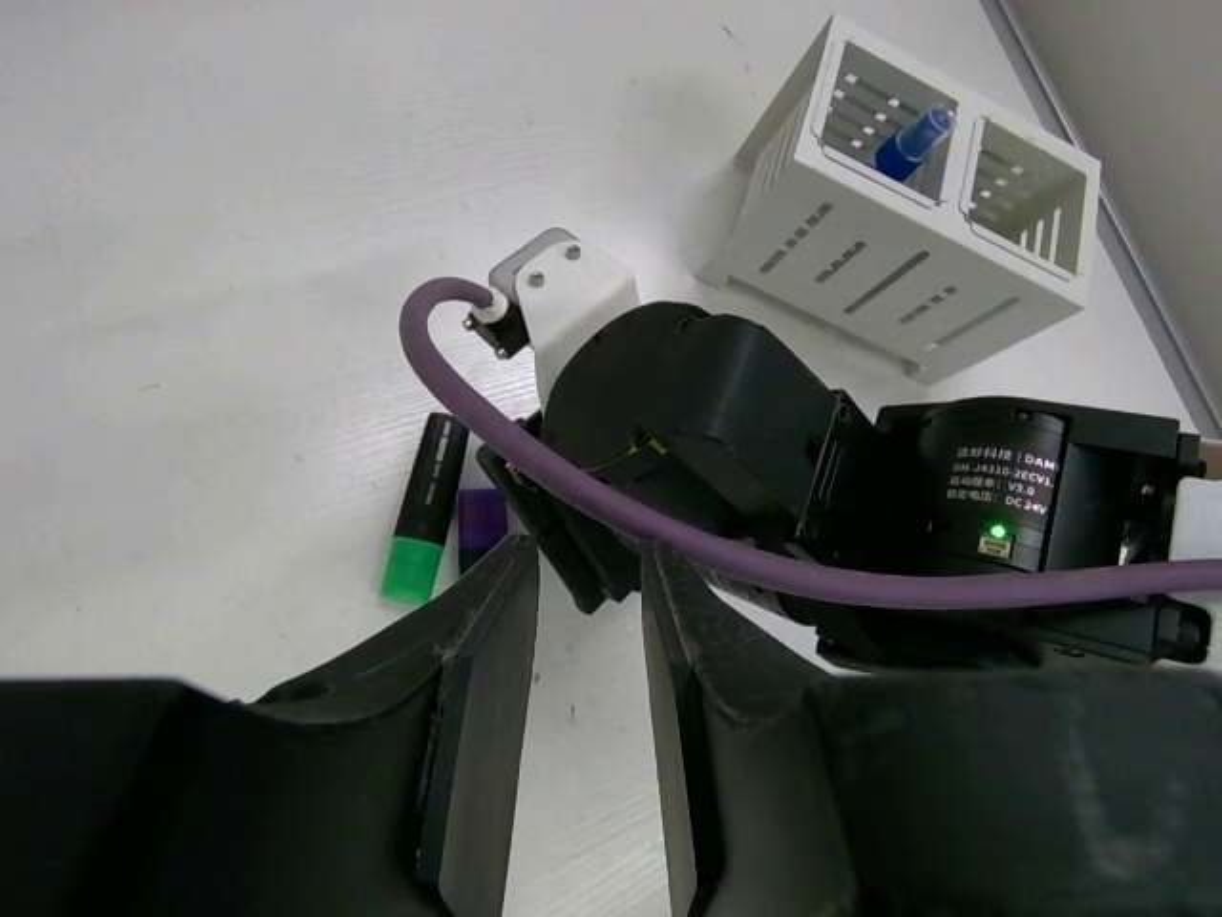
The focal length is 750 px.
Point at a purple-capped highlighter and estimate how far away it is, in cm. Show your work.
Location: (482, 507)
Edges: (459, 531), (506, 531)
Size in the image = 506 - 459 = 47 px
Real size ≈ 2.5 cm
Depth = focal length × real size / size in the image = 750 × 2.5 / 47 = 39.9 cm
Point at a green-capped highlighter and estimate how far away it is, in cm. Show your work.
Location: (422, 526)
Edges: (403, 503), (451, 515)
Size in the image = √((451 - 403)² + (515 - 503)²) = 49 px
Real size ≈ 2.6 cm
Depth = focal length × real size / size in the image = 750 × 2.6 / 49 = 39.8 cm
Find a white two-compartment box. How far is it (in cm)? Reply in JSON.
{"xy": [944, 266], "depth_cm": 41.0}
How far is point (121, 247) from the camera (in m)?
0.393
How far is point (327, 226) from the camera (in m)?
0.428
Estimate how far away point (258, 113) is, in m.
0.432
